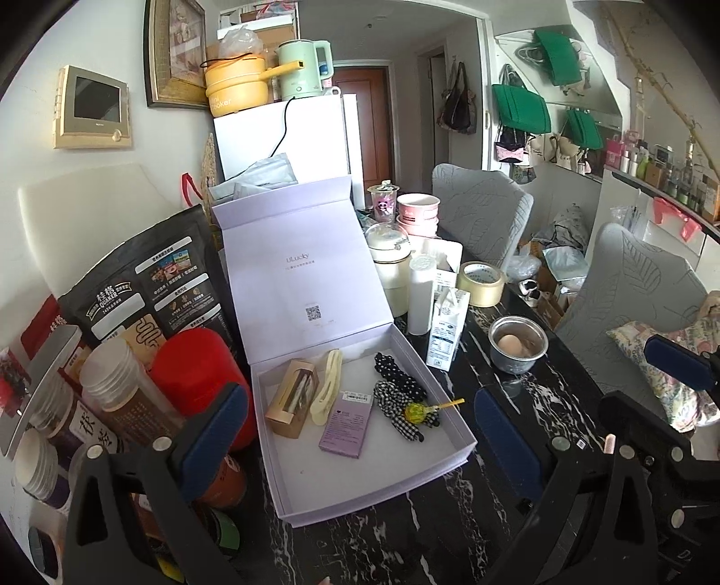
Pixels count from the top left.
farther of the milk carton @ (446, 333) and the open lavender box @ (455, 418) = milk carton
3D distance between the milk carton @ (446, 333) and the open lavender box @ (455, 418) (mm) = 120
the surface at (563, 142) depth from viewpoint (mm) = 1513
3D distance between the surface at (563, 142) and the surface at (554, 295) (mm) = 1361
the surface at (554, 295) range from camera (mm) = 1443
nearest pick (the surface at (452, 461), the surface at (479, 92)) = surface at (452, 461)
